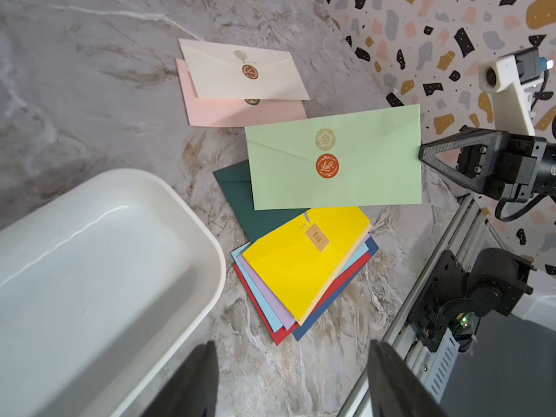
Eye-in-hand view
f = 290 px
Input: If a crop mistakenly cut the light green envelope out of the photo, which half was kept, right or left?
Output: Left.
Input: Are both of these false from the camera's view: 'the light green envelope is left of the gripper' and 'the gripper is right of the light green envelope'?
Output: Yes.
